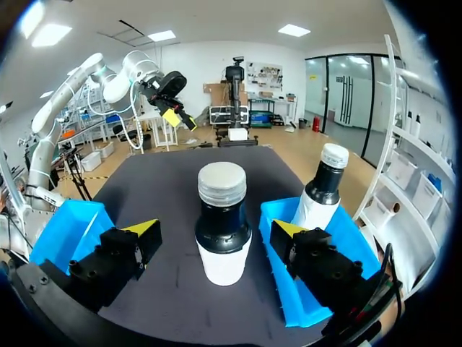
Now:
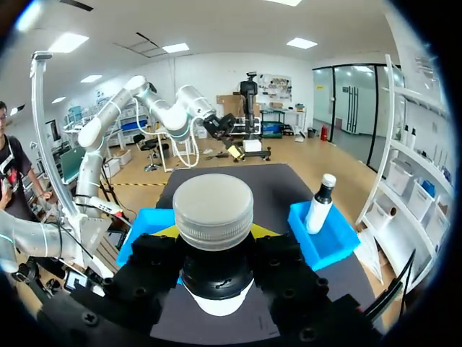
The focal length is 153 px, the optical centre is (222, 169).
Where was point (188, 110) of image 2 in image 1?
[130, 76]
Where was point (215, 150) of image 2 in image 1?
[199, 139]
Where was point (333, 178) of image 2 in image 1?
[345, 154]
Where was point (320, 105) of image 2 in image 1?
[313, 96]
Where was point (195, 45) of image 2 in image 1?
[181, 33]
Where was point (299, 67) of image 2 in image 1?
[290, 56]
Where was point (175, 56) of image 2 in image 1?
[162, 44]
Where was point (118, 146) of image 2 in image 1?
[102, 139]
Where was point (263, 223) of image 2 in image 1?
hidden
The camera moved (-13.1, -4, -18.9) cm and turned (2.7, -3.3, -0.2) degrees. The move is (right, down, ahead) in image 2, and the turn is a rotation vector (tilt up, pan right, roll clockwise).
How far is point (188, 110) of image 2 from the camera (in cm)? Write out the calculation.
In image 1: (130, 76)
Lens distortion: too large to triangulate
Estimated depth ≈ 57.1 cm
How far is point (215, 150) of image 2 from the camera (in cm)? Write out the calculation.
In image 1: (199, 139)
Lens distortion: small
With the camera's turn undone = (199, 139) rotated by (-2.7, 3.3, 0.2) degrees = (208, 147)
Disparity in x = 208 − 215 = -7 px, too small to triangulate
Estimated depth ≈ 329.8 cm
